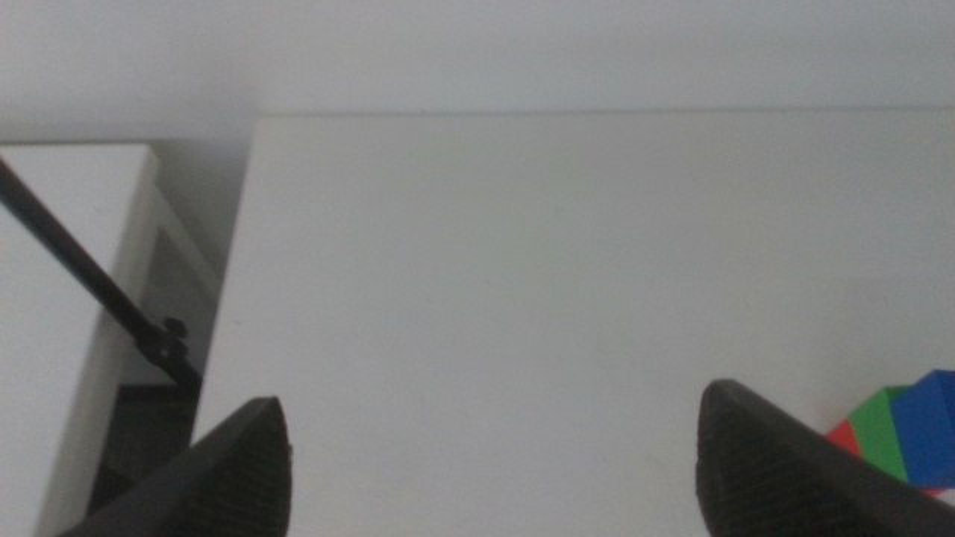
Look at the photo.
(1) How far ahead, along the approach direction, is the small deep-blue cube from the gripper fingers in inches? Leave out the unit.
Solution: 9.0
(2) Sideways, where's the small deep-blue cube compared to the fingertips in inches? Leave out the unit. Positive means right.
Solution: 9.7
